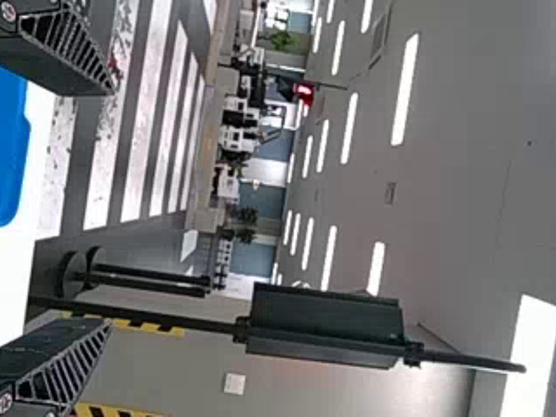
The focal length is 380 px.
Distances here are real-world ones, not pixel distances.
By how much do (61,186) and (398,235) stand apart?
10.132 feet

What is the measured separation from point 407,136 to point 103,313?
346.2 centimetres

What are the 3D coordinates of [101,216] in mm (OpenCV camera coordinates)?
(-1280, 57, 2640)

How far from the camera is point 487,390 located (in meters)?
2.322

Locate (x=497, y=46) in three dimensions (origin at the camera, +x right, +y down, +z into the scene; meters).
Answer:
(1.547, -1.151, 2.741)

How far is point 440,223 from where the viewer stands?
3.139 m

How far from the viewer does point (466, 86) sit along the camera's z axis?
3054mm

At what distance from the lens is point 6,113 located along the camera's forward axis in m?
0.364

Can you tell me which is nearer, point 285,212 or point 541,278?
point 541,278

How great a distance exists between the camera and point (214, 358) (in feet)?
7.567

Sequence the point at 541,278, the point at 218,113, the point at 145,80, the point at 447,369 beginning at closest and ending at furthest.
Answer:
the point at 541,278 → the point at 447,369 → the point at 145,80 → the point at 218,113

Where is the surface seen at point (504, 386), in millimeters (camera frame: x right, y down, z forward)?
(1269, 1004, 2194)

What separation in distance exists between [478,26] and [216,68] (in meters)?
4.531

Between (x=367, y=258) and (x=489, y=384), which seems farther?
(x=367, y=258)

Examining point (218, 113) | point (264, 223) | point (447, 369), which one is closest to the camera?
point (447, 369)

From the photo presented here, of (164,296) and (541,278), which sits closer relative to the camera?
(541,278)

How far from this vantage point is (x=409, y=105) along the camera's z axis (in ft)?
13.427

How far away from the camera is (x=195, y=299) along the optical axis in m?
2.570

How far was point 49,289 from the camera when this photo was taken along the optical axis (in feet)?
6.690

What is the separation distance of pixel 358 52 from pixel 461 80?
3.675 metres

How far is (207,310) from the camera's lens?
8.179 ft

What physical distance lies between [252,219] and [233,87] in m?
4.430

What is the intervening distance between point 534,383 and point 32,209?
2.384m
